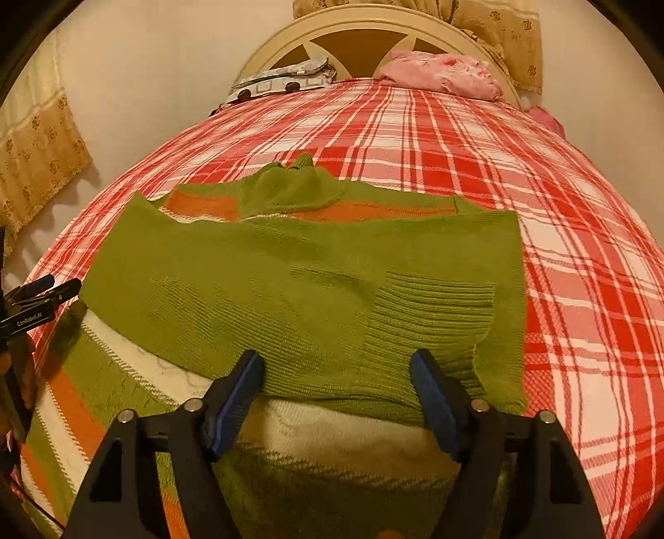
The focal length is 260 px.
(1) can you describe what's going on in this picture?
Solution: a green knit sweater with orange and cream stripes lies partly folded on a bed with a red and white plaid cover. two dark gripper fingers reach in from the bottom, and part of another dark device shows at the left edge. a rounded headboard, a pink patterned pillow or cushion and some floral curtains are in the background.
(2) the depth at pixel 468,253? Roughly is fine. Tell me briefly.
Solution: Looks like 14 centimeters.
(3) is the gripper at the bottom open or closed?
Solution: open, its fingers are apart
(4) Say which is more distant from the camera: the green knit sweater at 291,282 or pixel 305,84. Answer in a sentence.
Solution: Pixel 305,84 is deeper.
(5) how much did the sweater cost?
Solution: can't tell from a photo
